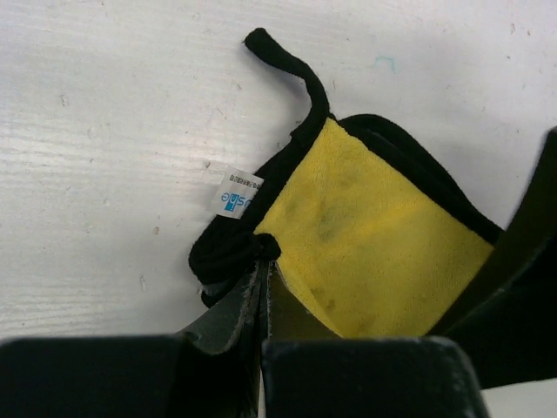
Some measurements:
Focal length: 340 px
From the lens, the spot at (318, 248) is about 16 cm away.
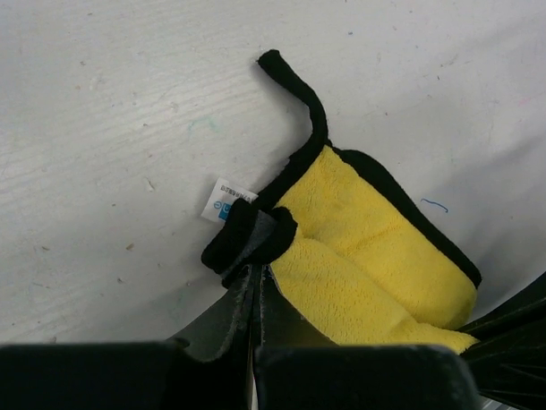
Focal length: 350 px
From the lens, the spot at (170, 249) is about 16 cm away.
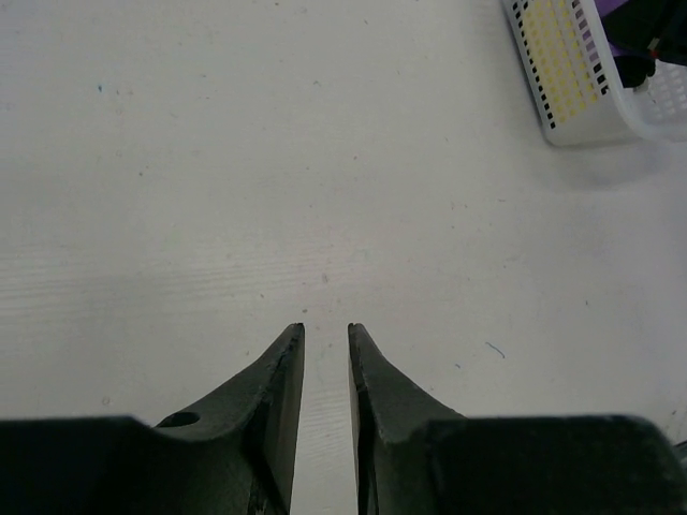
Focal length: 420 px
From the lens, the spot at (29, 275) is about 24 cm away.
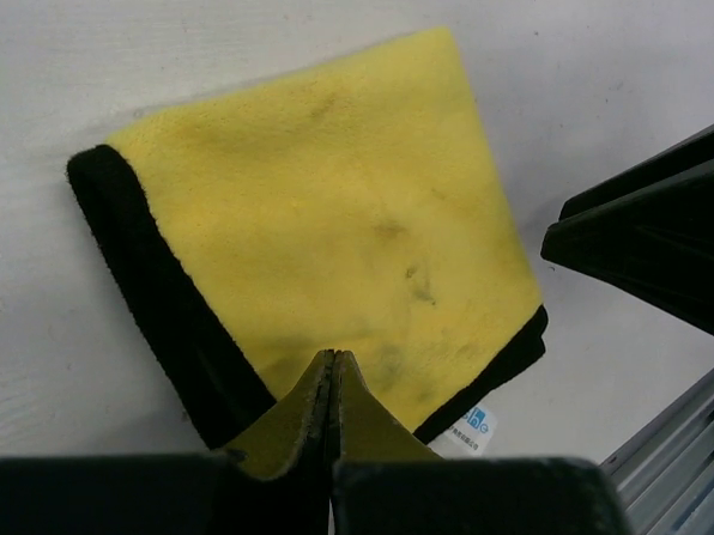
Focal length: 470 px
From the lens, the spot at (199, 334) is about 14 cm away.
